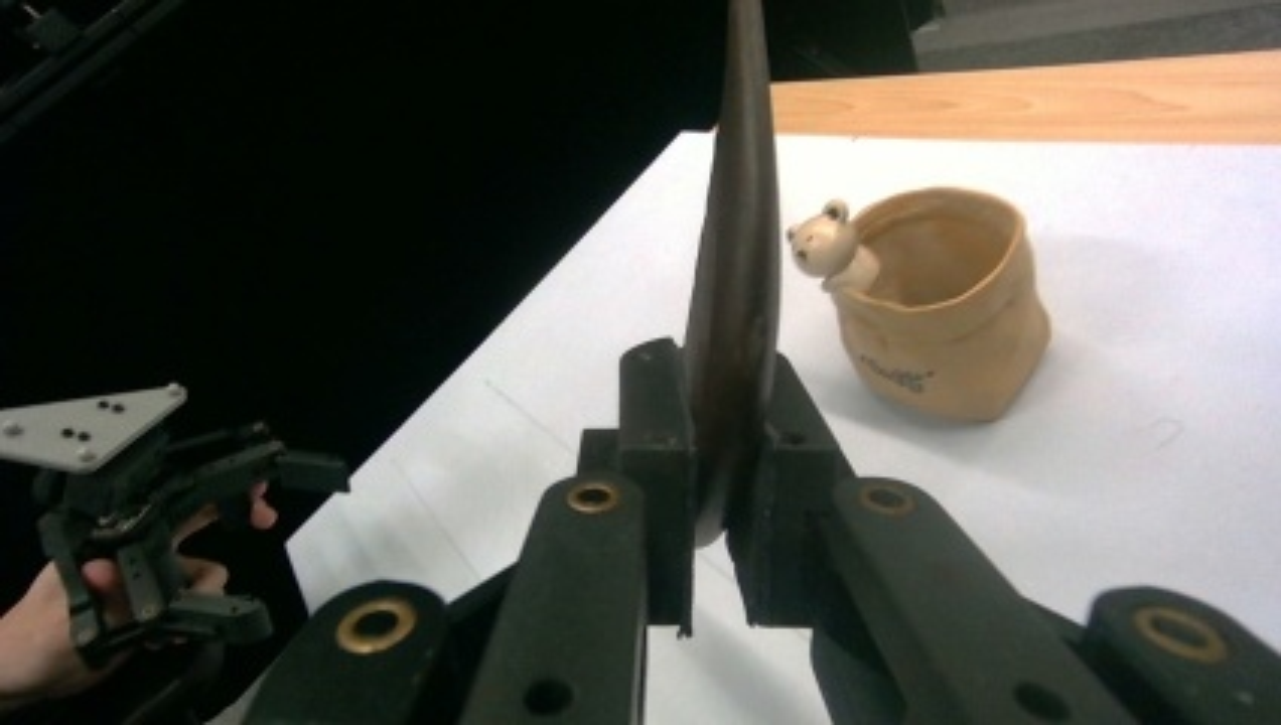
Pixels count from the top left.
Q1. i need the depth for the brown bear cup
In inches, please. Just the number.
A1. 9.5

